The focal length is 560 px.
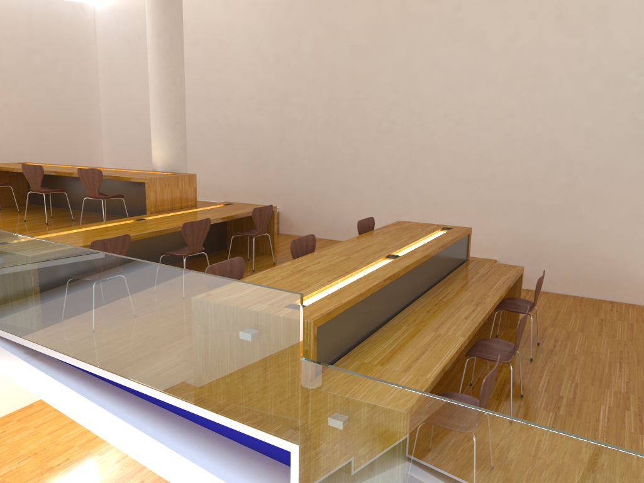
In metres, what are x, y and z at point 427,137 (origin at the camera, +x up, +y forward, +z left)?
(1.30, 6.97, -1.32)

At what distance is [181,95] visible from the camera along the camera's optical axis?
22.3ft

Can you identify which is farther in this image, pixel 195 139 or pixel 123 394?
pixel 195 139

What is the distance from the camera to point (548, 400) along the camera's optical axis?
3.90m

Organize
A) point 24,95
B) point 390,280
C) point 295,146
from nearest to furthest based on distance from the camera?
point 390,280 < point 295,146 < point 24,95

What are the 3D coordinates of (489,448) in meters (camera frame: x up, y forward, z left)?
(-0.82, 2.20, -0.66)

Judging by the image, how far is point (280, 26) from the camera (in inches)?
303

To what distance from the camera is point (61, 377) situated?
3.83 metres

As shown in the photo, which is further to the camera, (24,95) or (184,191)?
(24,95)

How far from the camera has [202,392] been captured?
10.1 feet

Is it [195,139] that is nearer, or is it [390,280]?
[390,280]

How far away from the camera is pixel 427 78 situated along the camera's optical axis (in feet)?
22.5

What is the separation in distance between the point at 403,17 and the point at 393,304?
14.7 feet

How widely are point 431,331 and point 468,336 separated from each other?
231mm

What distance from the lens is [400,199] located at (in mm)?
7279

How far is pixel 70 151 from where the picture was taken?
919 centimetres

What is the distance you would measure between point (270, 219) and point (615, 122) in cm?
397

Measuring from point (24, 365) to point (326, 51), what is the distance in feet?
17.5

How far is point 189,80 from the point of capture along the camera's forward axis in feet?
28.2

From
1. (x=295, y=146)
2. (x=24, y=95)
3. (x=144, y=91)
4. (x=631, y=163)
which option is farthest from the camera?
(x=144, y=91)

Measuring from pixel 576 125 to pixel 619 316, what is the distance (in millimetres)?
2110

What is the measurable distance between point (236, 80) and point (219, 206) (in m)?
2.42

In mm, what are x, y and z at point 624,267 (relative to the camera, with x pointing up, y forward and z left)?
(-288, 6160, -3338)
